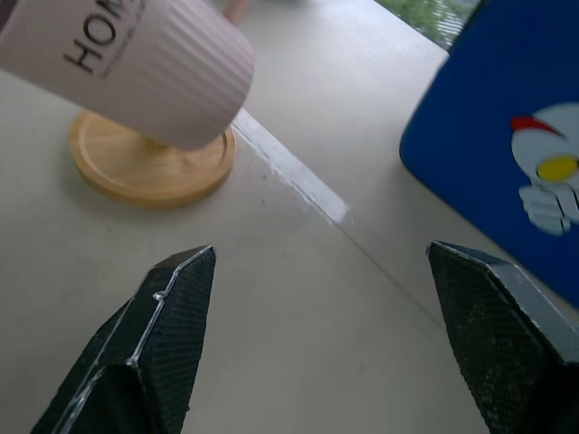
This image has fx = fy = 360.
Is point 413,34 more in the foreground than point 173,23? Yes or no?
no
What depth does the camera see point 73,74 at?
14.4 centimeters
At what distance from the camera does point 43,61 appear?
13.4 centimeters
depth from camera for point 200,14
16.9 centimeters
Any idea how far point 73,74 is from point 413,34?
50.7 centimeters
